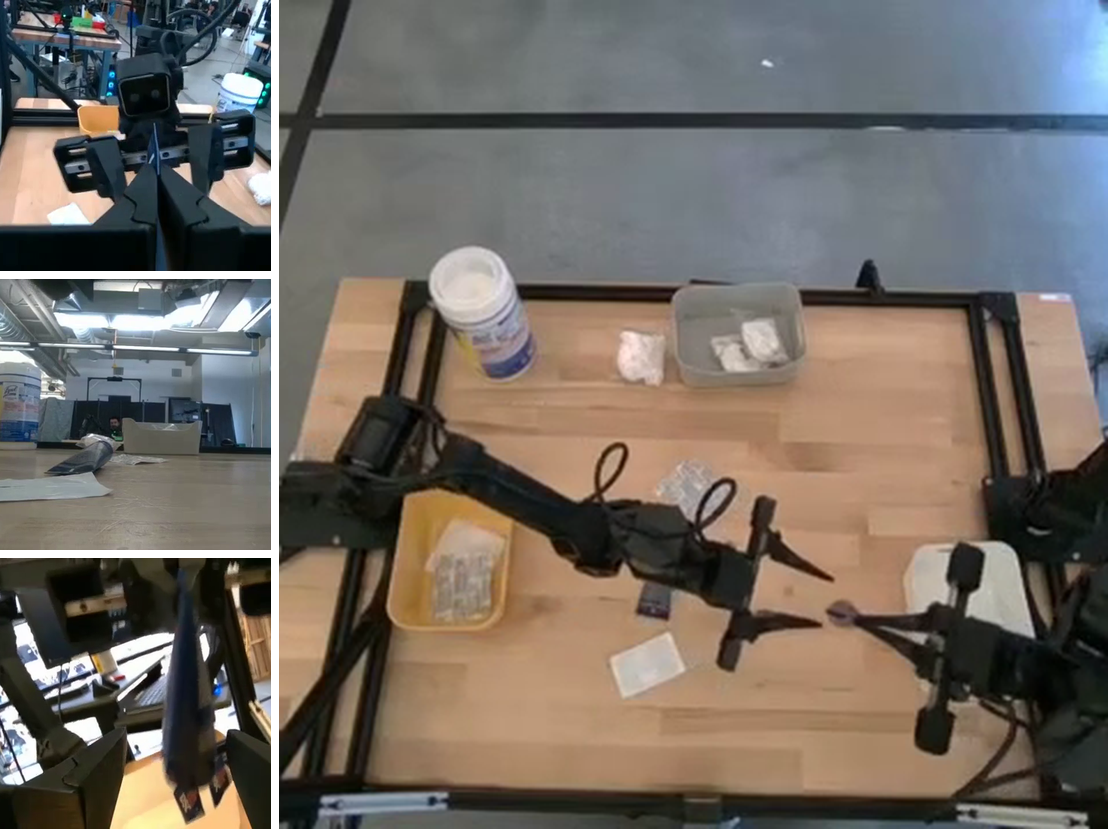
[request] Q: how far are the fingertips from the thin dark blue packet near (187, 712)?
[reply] around 0.5 inches
